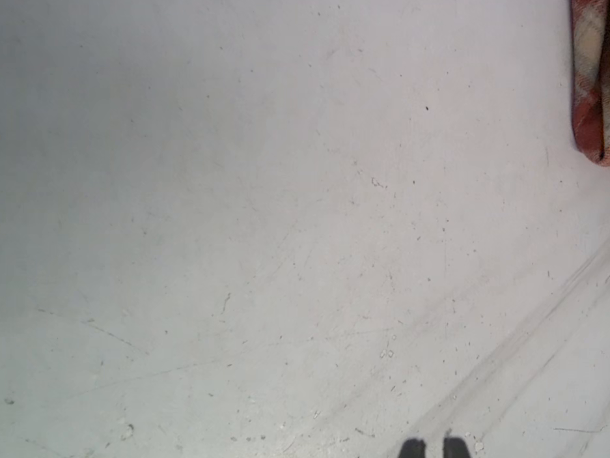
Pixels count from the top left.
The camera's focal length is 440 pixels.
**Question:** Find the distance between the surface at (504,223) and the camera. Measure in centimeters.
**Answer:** Around 28.6 centimeters

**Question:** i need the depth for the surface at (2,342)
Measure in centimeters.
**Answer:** Around 16.3 centimeters

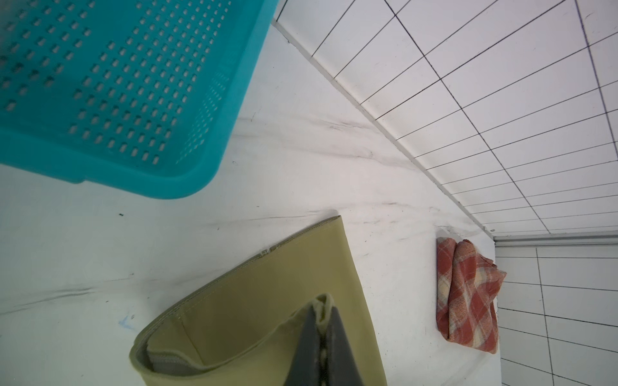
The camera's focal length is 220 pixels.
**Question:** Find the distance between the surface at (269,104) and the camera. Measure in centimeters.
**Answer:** Around 32.5 centimeters

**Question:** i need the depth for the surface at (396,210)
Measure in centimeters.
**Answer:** Around 46.8 centimeters

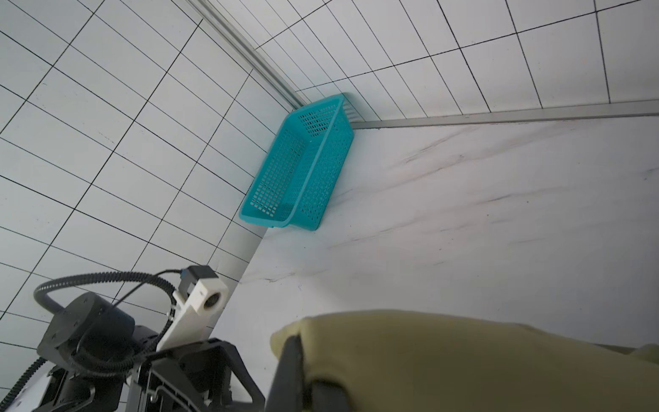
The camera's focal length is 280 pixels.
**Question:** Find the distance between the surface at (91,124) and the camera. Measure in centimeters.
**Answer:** Around 58.0 centimeters

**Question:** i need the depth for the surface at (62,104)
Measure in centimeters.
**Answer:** Around 54.5 centimeters

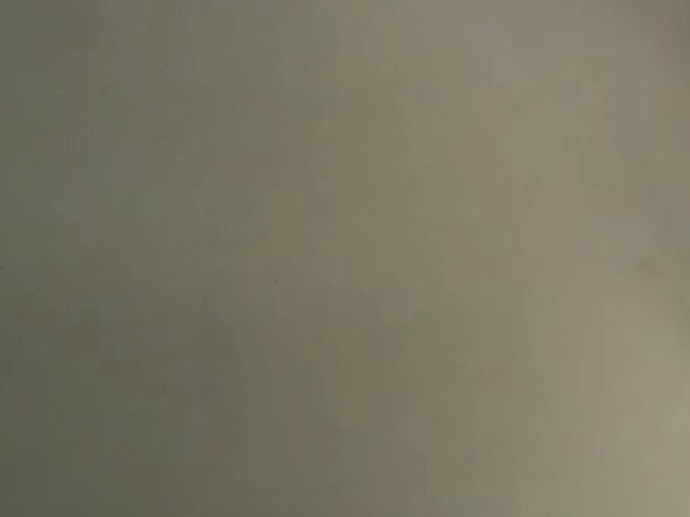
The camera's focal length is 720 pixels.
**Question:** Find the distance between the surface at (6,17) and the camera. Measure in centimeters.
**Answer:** Around 6.2 centimeters

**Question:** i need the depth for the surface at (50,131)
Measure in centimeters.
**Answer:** Around 6.3 centimeters

